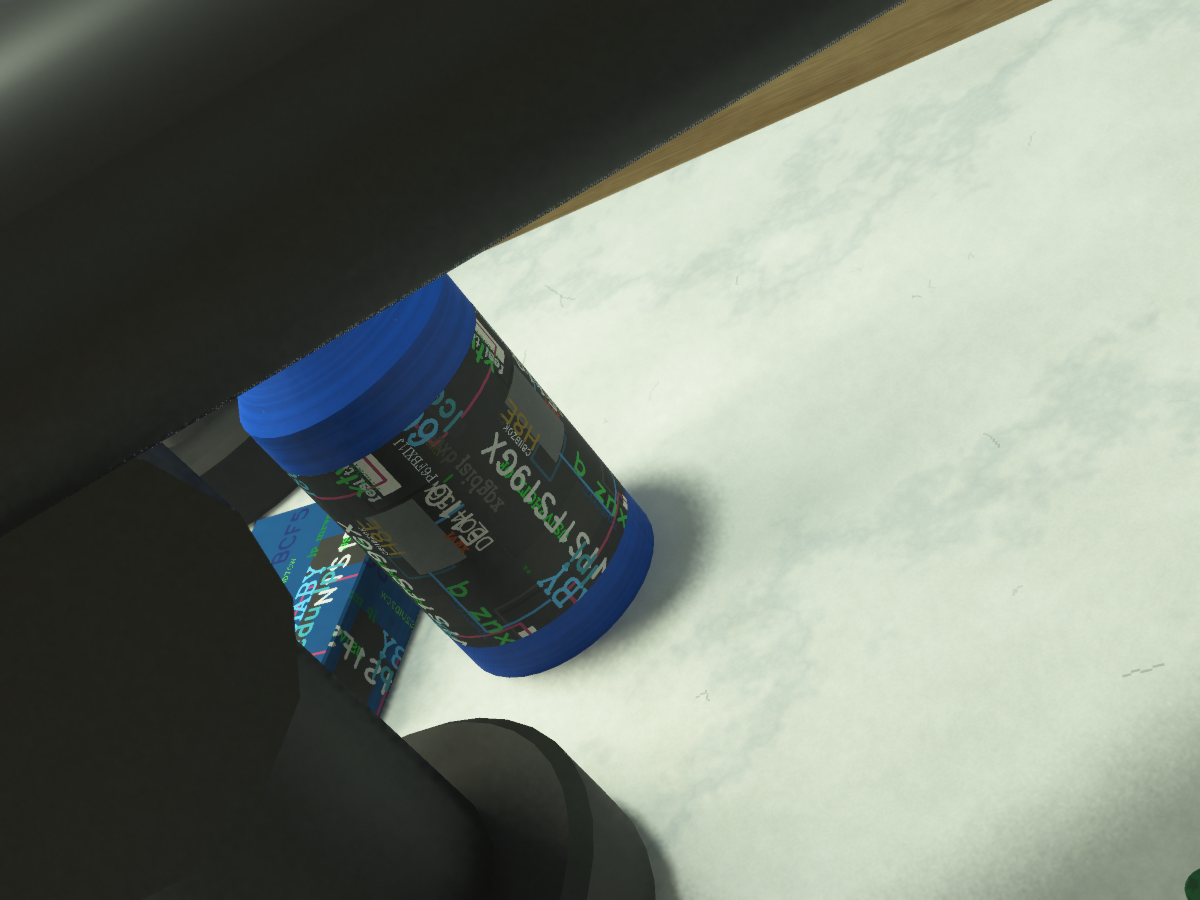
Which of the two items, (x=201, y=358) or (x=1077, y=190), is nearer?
(x=201, y=358)

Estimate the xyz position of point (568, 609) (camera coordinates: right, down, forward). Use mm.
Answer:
(-9, 45, 459)

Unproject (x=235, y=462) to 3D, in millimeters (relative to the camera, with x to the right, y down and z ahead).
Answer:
(-138, 5, 618)

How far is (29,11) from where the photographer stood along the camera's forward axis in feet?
0.742

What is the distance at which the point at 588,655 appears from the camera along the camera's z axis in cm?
46.4

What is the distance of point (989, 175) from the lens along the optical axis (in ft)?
1.692

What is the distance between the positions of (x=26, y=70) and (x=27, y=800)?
0.130 m

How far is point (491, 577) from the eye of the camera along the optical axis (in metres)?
0.447

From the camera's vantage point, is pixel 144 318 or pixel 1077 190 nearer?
pixel 144 318

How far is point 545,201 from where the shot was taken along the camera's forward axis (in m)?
0.244

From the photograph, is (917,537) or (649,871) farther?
(917,537)

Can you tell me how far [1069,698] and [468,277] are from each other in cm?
37.8

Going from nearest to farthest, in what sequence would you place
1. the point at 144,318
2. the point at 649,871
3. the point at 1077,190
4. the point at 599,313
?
the point at 144,318
the point at 649,871
the point at 1077,190
the point at 599,313

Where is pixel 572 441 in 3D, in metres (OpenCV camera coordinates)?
(-0.008, -0.002, 0.461)

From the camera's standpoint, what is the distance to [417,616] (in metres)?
0.527

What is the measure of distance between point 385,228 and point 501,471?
0.684 ft

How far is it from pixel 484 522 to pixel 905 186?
197mm

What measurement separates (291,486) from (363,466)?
0.712 feet

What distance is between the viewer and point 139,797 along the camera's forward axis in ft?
0.962

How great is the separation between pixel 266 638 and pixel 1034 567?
0.190 m

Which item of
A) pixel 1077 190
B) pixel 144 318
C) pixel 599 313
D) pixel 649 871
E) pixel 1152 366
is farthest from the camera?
pixel 599 313

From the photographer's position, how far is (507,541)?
1.453 feet

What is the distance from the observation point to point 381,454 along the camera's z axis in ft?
1.379
